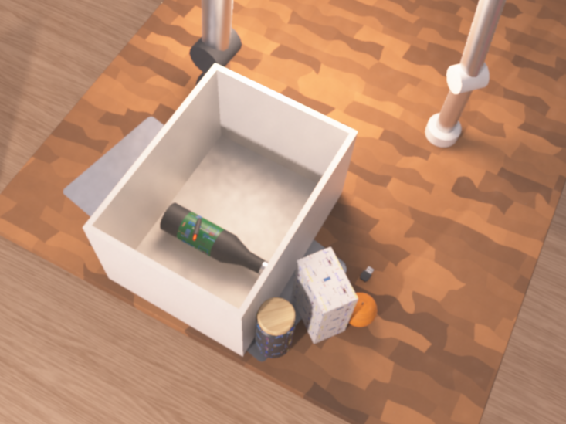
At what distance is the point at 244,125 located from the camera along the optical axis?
130.5cm

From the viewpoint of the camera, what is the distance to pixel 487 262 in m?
1.279

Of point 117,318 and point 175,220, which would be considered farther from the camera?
point 117,318

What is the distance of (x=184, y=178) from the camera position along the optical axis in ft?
4.301

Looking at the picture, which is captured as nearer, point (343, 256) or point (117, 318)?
point (343, 256)

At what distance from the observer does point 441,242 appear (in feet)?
4.246

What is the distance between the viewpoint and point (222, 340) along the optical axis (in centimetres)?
115.4

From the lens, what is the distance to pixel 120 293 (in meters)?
1.213

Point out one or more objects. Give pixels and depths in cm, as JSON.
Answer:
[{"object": "bottle", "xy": [209, 239], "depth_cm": 120.8}, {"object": "jar", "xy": [275, 327], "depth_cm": 104.0}, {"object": "box", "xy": [323, 294], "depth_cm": 104.6}]

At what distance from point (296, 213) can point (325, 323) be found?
287 millimetres

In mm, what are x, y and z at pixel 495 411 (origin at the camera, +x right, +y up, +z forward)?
(609, -572, 1854)

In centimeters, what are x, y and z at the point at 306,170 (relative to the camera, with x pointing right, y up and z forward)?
(4.8, 8.6, 132.1)

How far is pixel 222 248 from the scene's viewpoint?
120.2 centimetres

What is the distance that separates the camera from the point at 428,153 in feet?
4.571

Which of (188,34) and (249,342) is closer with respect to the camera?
(249,342)

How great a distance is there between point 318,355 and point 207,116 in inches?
19.98

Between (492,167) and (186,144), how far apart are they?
654 mm

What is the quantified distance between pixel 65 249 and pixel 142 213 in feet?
0.605
